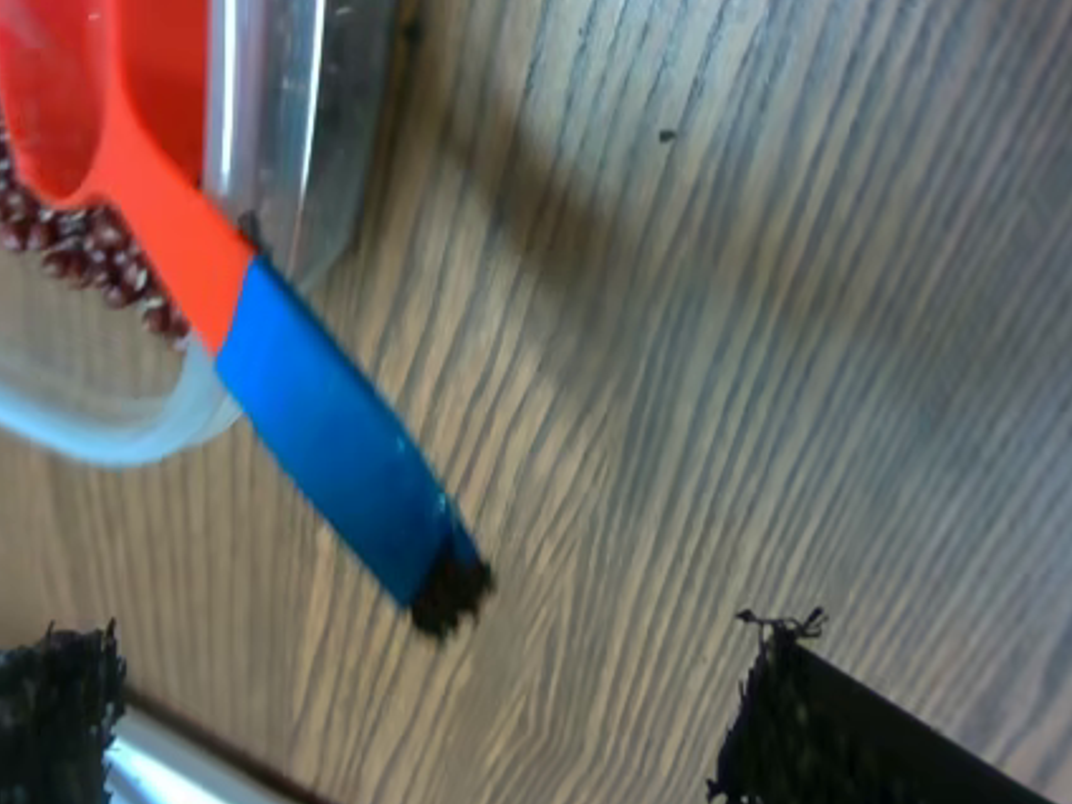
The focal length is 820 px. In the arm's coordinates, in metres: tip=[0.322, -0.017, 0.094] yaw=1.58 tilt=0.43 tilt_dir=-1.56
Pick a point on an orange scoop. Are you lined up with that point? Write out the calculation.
Orange scoop: pixel (99, 165)
Going straight down, the gripper lands at: (638, 356)
Error right in the picture: about -0.077 m
Error up in the picture: about 0.047 m
Picture right, in the arm's axes = (cos(yaw), sin(yaw)) = (cos(1.58), sin(1.58)) = (-0.009, 1.000)
Picture up, in the arm's axes = (-sin(yaw), cos(yaw)) = (-1.000, -0.009)
Move = error right * picture right + error up * picture up = -0.077 * (-0.009, 1.000) + 0.047 * (-1.000, -0.009) = (-0.046, -0.077) m
Target = tip + move = (0.322, -0.017) + (-0.046, -0.077) = (0.276, -0.094) m
Length of the move = sqrt((-0.046)^2 + (-0.077)^2) = 0.090 m
Lined up (within 0.02 m)? 0.090 >= 0.02, so no
